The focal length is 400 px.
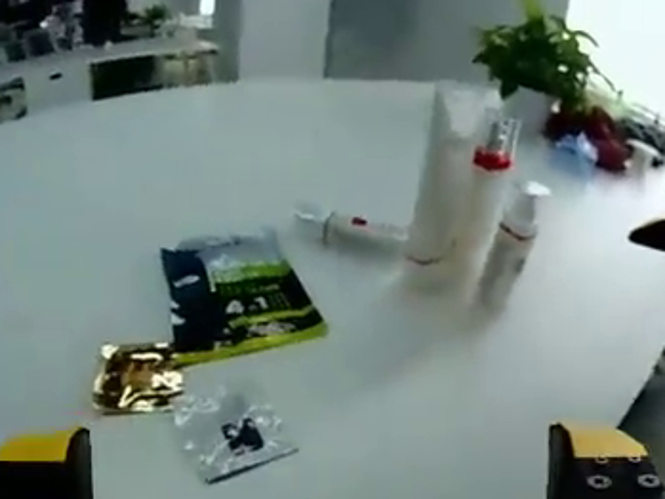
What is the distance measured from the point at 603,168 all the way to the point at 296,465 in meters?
1.021

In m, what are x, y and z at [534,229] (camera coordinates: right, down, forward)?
(0.168, -0.017, 0.305)

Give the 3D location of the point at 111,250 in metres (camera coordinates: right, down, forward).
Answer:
(-0.222, 0.000, 0.363)

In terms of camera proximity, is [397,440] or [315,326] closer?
[397,440]

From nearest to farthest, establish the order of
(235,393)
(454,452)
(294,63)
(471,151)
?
(454,452)
(235,393)
(471,151)
(294,63)

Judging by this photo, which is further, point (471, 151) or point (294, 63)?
point (294, 63)

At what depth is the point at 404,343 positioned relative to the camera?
1.012ft

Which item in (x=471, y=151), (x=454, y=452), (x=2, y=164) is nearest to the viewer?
(x=454, y=452)

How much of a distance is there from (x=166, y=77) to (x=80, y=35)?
124.8 cm

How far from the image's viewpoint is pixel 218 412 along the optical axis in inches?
9.32

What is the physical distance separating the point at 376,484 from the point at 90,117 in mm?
918

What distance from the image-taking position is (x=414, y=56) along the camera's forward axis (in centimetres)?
280.7

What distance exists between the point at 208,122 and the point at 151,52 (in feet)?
5.933

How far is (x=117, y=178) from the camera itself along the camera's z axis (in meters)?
0.502

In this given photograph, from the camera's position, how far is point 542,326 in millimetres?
340

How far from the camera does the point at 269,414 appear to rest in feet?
0.795

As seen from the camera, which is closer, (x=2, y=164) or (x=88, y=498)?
(x=88, y=498)

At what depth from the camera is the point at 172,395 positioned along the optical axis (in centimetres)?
24.2

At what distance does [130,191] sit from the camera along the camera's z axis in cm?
47.3

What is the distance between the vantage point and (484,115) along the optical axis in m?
0.304

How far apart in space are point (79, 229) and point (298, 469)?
0.352 m

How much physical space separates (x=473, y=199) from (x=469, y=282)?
91 millimetres

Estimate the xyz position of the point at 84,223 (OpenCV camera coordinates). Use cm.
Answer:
(-28.2, -3.1, 39.9)
